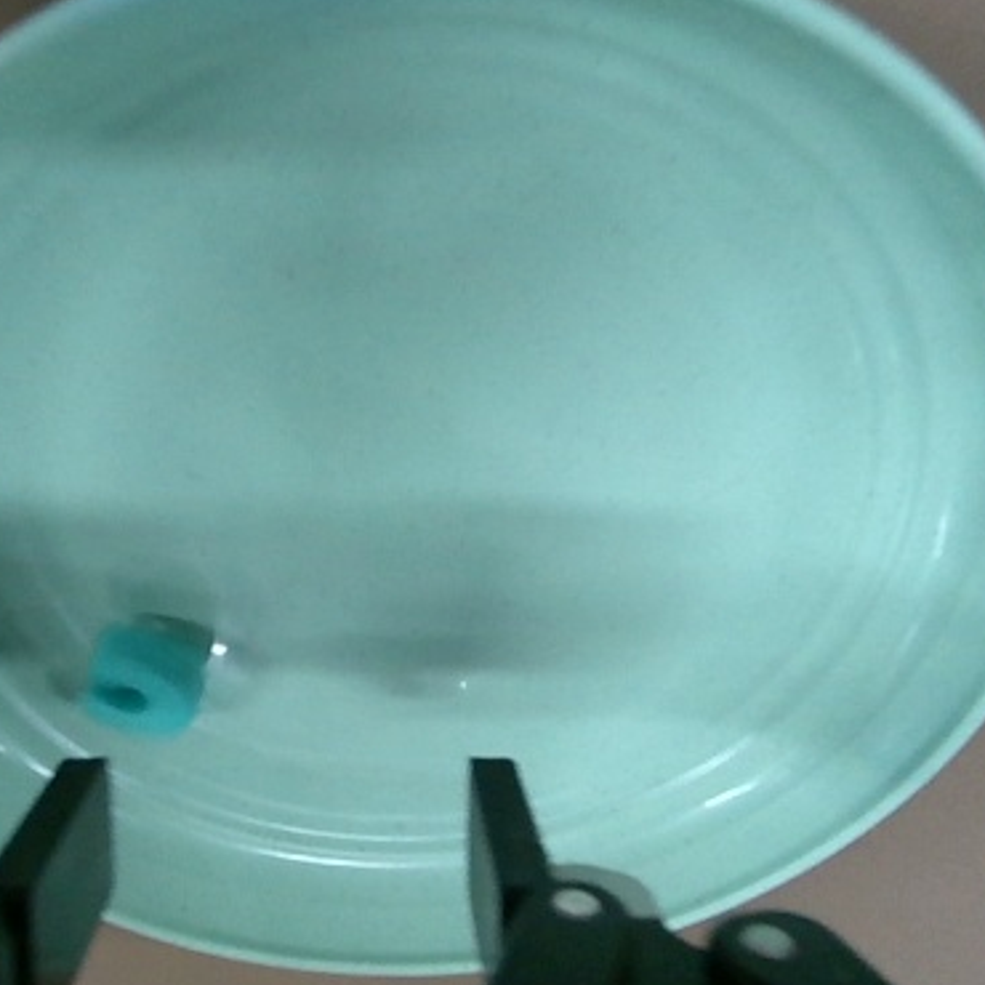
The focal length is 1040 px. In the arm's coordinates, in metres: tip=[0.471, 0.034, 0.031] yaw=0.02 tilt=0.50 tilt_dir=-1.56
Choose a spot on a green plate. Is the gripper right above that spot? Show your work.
Green plate: at (610, 299)
Going straight down, the gripper lands at: (296, 646)
Error right in the image: about 0.050 m
Error up in the image: about 0.071 m
Image right, in the arm's axes = (cos(yaw), sin(yaw)) = (cos(0.02), sin(0.02)) = (1.000, 0.020)
Image up, in the arm's axes = (-sin(yaw), cos(yaw)) = (-0.020, 1.000)
Move = error right * image right + error up * image up = 0.050 * (1.000, 0.020) + 0.071 * (-0.020, 1.000) = (0.049, 0.072) m
Target = tip + move = (0.471, 0.034) + (0.049, 0.072) = (0.520, 0.106) m
Length of the move = sqrt(0.049^2 + 0.072^2) = 0.087 m
Lined up (within 0.02 m)? 0.087 >= 0.02, so no
